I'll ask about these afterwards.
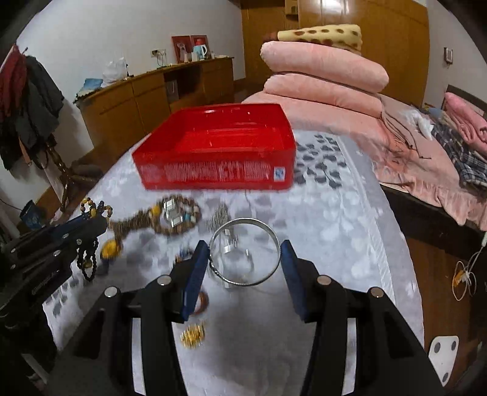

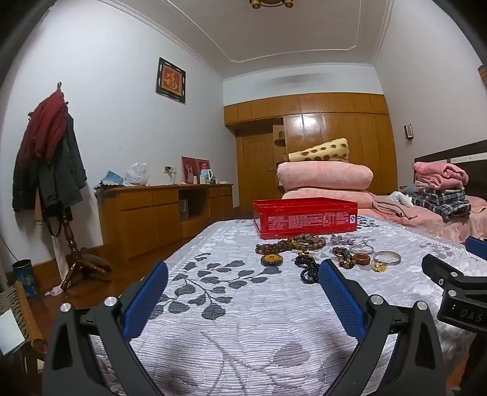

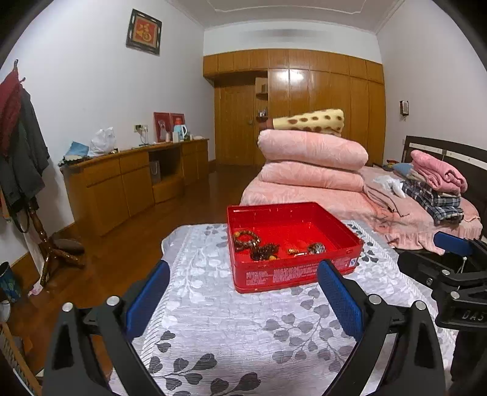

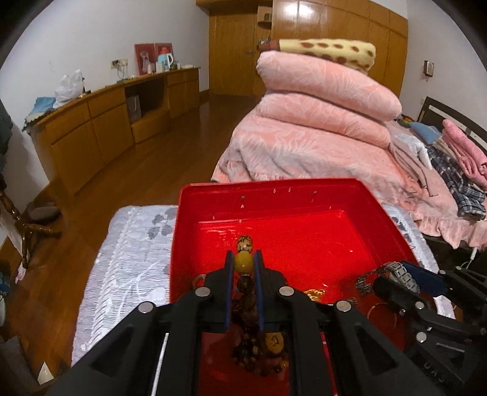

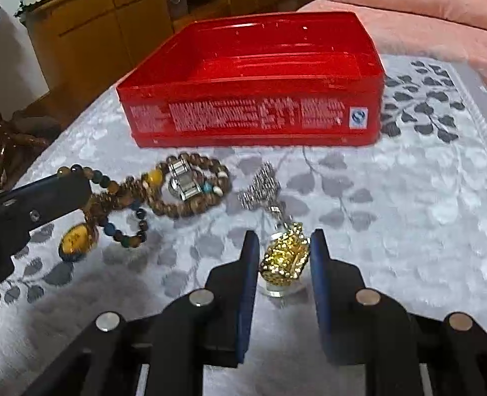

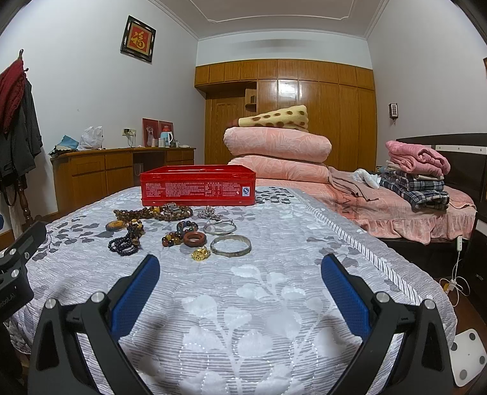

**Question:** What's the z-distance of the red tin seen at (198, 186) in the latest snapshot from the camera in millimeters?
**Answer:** 385

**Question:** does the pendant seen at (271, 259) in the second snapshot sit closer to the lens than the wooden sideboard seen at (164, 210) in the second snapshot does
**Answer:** yep

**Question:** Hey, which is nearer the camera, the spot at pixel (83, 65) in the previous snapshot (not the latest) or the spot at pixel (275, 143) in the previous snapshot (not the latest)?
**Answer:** spot at pixel (275, 143) in the previous snapshot (not the latest)

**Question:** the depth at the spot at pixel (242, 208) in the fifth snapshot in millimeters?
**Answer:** 229

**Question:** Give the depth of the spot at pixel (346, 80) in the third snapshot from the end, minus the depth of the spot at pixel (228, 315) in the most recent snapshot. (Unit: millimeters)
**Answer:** 398

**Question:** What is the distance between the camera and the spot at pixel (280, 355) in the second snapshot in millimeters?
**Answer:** 95

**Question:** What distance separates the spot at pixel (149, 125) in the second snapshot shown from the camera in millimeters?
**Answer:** 2020

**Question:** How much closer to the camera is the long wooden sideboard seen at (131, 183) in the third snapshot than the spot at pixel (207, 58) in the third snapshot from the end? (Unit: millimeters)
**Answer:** 1294

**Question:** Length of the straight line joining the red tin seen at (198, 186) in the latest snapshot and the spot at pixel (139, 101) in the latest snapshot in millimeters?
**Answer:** 2662

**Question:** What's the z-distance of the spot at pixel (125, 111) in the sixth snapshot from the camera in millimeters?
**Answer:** 2030

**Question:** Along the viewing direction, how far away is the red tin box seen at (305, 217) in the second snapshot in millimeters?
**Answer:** 388

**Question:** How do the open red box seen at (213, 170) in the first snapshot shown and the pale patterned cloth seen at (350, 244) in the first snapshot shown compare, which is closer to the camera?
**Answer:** pale patterned cloth

